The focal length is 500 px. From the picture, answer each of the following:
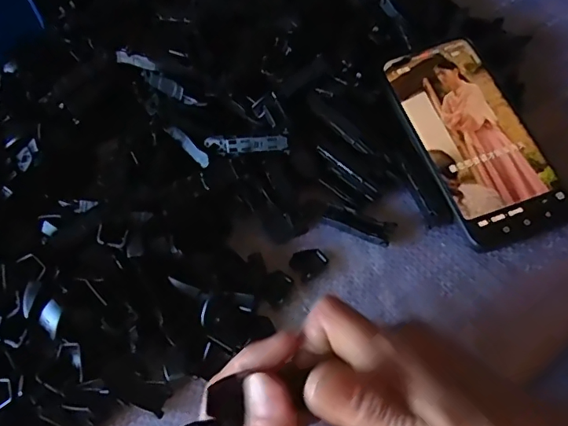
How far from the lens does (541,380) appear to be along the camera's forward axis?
287 mm

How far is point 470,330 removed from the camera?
0.30m

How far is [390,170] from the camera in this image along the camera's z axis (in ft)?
1.17

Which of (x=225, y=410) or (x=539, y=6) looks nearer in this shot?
(x=225, y=410)

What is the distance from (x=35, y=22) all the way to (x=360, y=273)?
36.9cm

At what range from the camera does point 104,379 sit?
0.933ft

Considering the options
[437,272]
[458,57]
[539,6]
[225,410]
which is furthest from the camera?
[539,6]

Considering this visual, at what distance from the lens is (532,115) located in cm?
38.1

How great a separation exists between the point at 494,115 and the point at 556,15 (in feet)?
0.58

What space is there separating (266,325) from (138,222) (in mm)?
106

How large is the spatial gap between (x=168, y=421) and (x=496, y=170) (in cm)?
26.9

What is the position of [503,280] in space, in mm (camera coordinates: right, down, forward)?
(140, 44, 324)

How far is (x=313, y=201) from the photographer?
0.36m

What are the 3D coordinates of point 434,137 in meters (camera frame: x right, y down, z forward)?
(0.107, -0.054, 0.359)

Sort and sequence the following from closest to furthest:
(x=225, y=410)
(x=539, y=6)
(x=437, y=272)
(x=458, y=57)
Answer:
(x=225, y=410) → (x=437, y=272) → (x=458, y=57) → (x=539, y=6)

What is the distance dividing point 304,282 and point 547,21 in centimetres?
33.7

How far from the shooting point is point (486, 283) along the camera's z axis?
0.32m

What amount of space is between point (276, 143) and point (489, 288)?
0.555 ft

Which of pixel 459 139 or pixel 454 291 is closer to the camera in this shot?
pixel 454 291

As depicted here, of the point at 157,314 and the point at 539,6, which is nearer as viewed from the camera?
the point at 157,314

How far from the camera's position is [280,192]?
35.5 cm

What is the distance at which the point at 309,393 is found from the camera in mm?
185

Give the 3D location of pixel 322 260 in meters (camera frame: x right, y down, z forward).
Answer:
(0.026, 0.032, 0.339)
